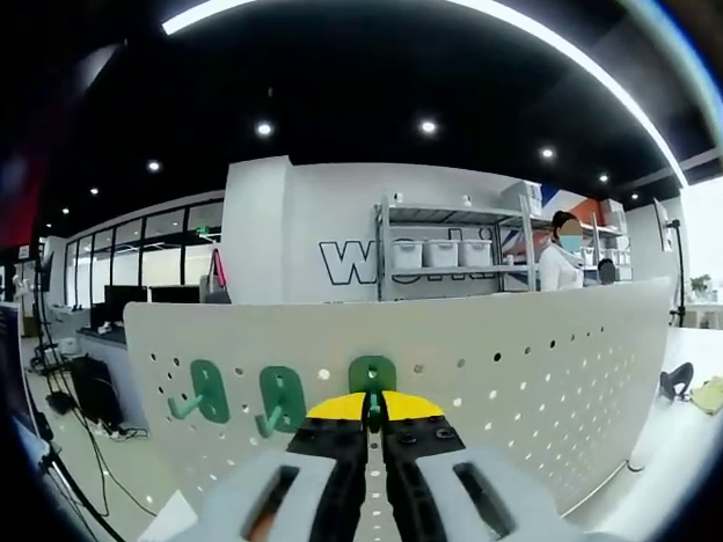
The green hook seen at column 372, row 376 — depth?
0.12 m.
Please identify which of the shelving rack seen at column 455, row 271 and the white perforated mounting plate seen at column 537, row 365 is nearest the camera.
The white perforated mounting plate.
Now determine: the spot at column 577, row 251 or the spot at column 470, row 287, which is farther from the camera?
The spot at column 470, row 287.
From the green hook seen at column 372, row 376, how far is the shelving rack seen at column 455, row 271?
2.07 m.
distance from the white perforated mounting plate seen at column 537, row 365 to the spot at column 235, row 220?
2.65 m.
